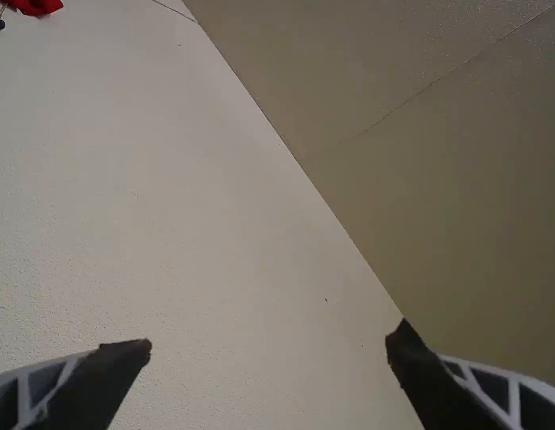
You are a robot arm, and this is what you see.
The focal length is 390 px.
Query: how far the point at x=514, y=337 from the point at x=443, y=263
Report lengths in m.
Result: 0.5 m
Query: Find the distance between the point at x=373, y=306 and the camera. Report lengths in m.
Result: 1.6 m
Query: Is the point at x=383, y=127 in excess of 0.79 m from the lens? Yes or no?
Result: yes
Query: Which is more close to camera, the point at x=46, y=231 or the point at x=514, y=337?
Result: the point at x=46, y=231
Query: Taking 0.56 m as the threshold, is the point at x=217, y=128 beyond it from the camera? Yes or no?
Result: yes
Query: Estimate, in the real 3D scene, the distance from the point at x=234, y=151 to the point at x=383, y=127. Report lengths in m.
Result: 0.8 m
